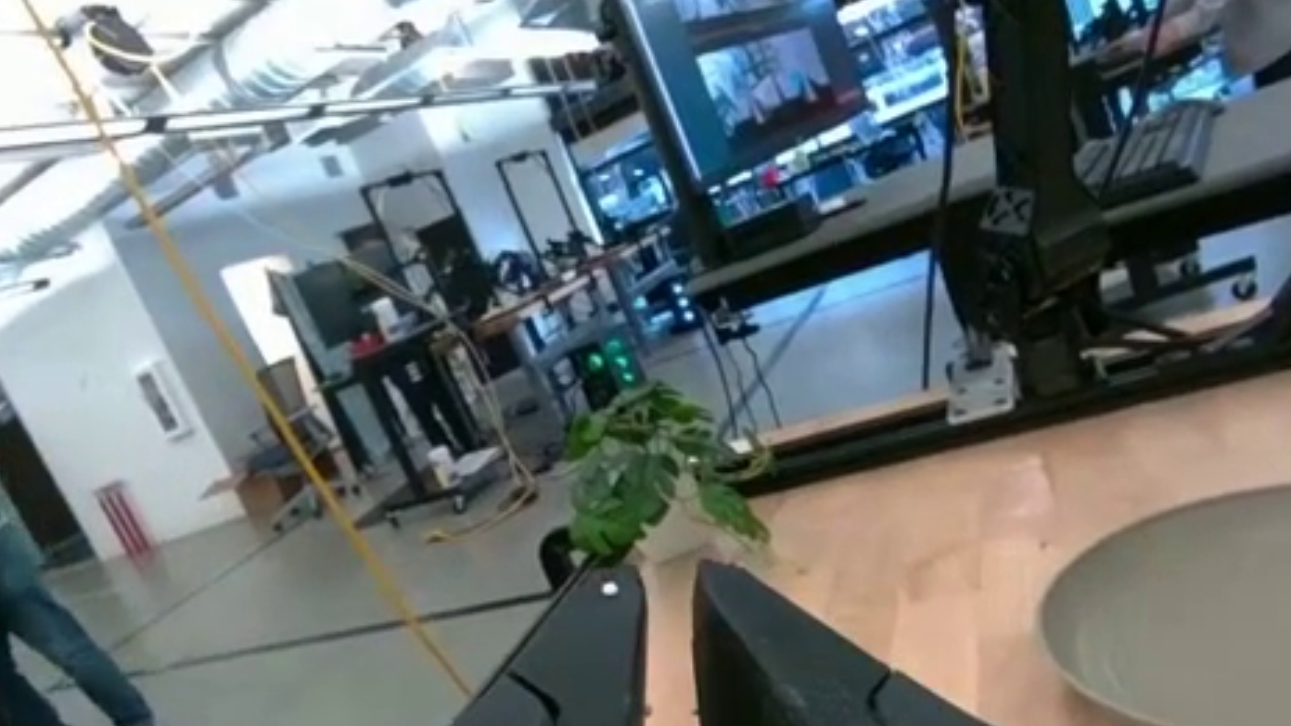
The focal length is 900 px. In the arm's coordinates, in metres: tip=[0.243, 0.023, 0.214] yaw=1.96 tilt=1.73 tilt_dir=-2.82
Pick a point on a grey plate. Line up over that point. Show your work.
Grey plate: pixel (1250, 624)
Where the gripper would land: below the picture
Error right in the picture ≈ 0.221 m
Error up in the picture ≈ 0.262 m
Picture right, in the arm's axes = (cos(yaw), sin(yaw)) = (cos(1.96), sin(1.96)) = (-0.379, 0.925)
Picture up, in the arm's axes = (-sin(yaw), cos(yaw)) = (-0.925, -0.379)
Move = error right · picture right + error up · picture up = 0.221 · (-0.379, 0.925) + 0.262 · (-0.925, -0.379) = (-0.326, 0.105) m
New position = tip + move = (0.243, 0.023) + (-0.326, 0.105) = (-0.083, 0.128) m
Distance to move = √((-0.326)² + 0.105²) = 0.342 m
Lined up before the move (within 0.02 m)? 0.342 ≥ 0.02, so no
